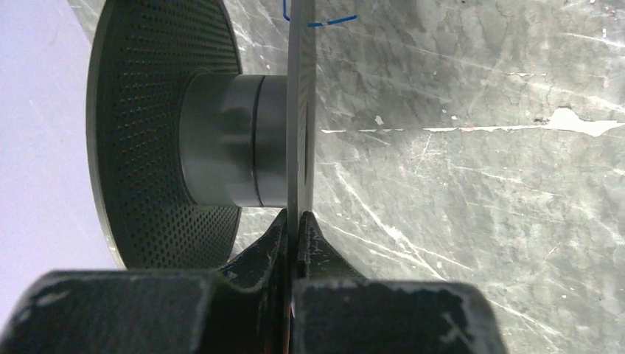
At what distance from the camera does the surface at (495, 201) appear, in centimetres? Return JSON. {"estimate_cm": 25.0}
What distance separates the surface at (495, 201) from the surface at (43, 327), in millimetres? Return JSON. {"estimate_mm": 279}
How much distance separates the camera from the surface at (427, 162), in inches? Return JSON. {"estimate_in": 10.5}
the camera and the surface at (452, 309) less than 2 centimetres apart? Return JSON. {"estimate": false}
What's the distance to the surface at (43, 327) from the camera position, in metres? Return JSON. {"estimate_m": 0.031}
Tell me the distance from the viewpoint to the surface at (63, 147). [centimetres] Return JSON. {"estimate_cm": 47.0}
